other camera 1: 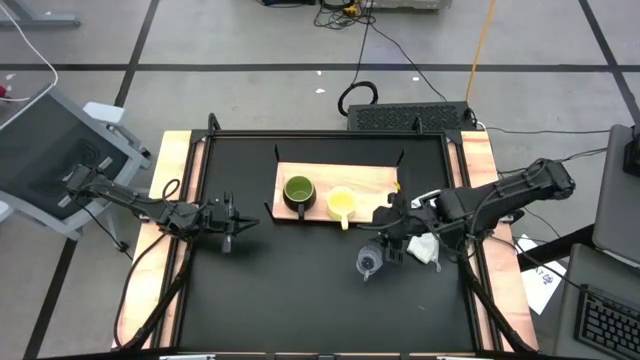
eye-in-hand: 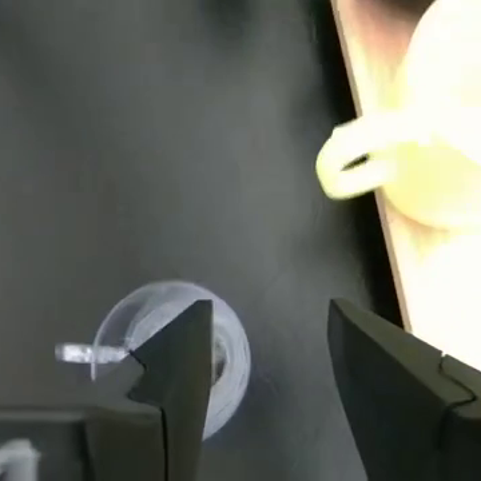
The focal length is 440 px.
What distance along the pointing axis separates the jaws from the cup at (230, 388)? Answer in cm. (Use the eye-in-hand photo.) approx. 11.9cm
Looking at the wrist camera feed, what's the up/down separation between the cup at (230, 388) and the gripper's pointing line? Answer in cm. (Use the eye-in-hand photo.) 11.9cm down
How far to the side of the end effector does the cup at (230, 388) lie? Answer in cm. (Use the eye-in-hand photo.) 1.0cm to the left
